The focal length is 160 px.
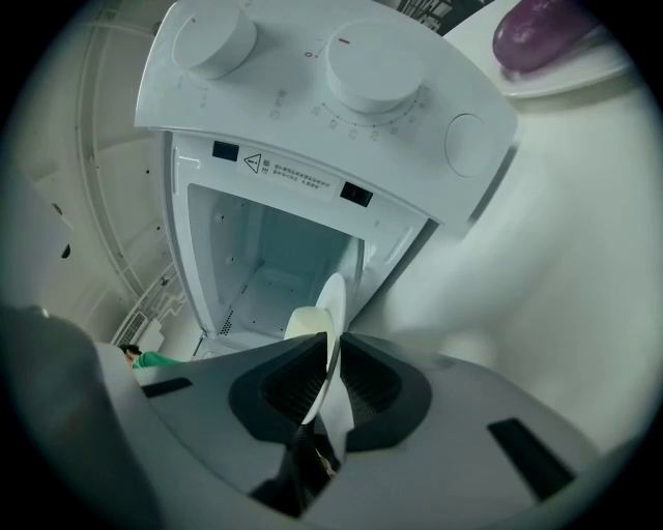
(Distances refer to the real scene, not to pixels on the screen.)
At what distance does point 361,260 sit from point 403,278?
55 millimetres

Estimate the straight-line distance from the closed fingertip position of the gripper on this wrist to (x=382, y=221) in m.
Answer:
0.096

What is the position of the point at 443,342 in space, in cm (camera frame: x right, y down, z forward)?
(7.9, 6.0, 9.0)

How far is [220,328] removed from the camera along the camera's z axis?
0.244 m

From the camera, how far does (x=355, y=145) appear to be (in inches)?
2.53

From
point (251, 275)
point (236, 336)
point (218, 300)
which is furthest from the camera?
point (251, 275)

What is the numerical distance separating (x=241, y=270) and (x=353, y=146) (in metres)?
0.368

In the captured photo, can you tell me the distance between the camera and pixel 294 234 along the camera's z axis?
0.396m

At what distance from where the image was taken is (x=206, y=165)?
0.292 feet

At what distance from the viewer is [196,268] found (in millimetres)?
146

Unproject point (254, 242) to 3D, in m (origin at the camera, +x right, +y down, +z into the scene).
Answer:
(-0.201, -0.040, 0.373)

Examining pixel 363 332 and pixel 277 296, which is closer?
pixel 363 332

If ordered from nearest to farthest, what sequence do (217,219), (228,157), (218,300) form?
(228,157) → (217,219) → (218,300)

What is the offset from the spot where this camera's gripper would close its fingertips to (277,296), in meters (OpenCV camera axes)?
(-0.141, 0.048, 0.286)

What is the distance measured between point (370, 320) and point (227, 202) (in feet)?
0.832

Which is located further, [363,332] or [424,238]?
[363,332]

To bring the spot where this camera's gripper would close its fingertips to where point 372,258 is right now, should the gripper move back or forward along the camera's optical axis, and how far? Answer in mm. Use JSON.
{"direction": "forward", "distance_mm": 33}

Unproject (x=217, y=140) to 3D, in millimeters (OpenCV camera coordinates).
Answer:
(-81, -82, 78)

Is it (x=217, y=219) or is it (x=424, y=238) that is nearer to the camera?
(x=424, y=238)

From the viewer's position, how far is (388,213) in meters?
0.115

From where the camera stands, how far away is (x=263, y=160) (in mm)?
92

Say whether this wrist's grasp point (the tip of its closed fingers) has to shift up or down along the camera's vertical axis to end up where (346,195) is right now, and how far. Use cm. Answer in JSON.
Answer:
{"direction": "up", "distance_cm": 9.9}

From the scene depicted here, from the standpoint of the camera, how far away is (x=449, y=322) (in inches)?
3.65

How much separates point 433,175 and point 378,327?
0.531 feet

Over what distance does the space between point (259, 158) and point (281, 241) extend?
1.079ft

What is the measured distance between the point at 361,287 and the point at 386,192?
4.06 inches

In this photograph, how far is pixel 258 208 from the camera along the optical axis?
327 millimetres
